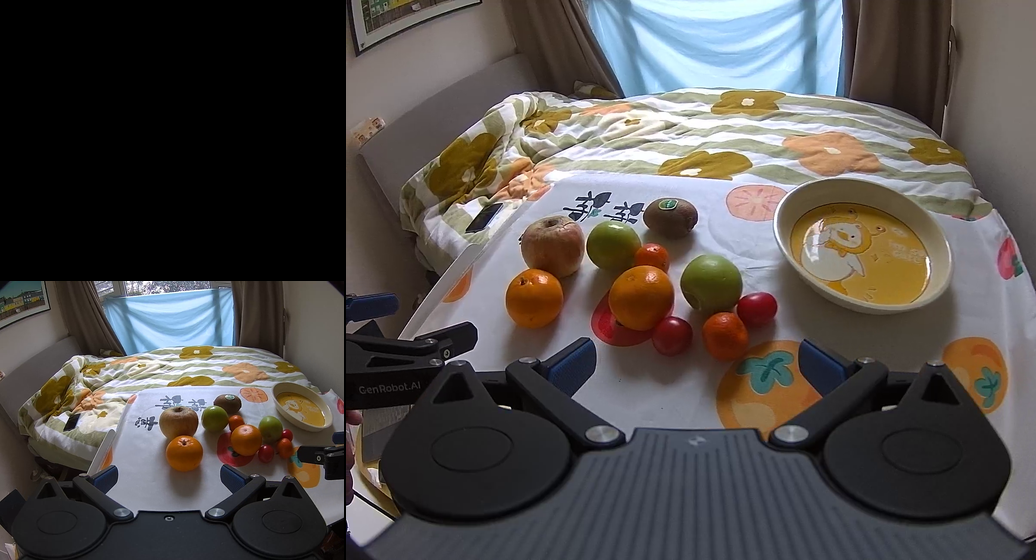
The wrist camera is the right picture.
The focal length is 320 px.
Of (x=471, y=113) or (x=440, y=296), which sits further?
(x=471, y=113)

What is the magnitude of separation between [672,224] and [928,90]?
4.821 ft

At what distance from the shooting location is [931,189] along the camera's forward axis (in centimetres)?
64.8

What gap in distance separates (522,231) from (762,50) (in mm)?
1458

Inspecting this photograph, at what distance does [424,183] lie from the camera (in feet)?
2.48

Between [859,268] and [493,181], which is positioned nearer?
[859,268]

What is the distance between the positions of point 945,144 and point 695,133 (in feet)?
2.96

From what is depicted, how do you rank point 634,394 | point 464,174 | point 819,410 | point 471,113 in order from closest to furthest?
point 819,410 → point 634,394 → point 464,174 → point 471,113

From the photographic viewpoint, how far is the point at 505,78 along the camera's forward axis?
4.019 feet

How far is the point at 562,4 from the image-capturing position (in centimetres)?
114.8

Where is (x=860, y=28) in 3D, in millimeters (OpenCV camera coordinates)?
(700, -997, 945)

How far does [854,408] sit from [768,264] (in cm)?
25.7

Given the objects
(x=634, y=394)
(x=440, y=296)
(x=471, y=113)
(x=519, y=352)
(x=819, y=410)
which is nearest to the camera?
(x=819, y=410)

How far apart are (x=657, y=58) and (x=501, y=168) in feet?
3.42

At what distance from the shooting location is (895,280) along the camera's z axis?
10.85 inches

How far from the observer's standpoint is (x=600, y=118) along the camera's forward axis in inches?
44.59

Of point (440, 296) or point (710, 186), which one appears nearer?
point (440, 296)

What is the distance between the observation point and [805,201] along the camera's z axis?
35.3cm

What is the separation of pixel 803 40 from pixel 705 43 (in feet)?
1.60

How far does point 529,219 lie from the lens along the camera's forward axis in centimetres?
43.2

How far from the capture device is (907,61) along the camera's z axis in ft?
3.19

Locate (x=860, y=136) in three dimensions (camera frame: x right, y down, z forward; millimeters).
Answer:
(531, -410, 872)

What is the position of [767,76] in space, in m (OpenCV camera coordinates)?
(0.365, -0.946, 1.387)
